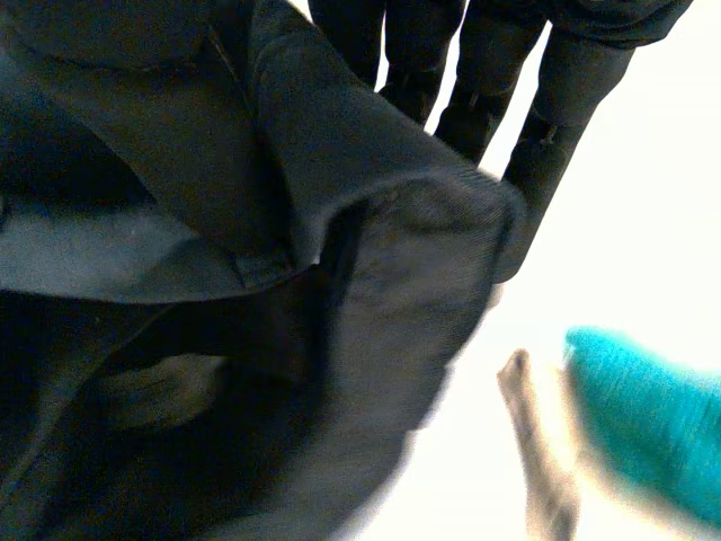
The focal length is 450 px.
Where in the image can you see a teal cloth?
(648, 407)

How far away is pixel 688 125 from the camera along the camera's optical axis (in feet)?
1.591

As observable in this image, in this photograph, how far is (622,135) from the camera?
0.501 metres

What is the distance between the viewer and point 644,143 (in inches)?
19.33

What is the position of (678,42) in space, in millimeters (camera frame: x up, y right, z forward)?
(245, 351, 480)

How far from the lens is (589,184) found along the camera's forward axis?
0.475 metres

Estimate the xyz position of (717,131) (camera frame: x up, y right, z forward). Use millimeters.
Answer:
(147, 392, 478)

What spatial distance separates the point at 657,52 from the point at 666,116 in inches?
2.79

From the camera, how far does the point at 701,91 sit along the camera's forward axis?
0.483m

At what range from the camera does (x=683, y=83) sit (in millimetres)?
485

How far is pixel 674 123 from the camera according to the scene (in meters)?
0.489

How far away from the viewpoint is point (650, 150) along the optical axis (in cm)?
48.5
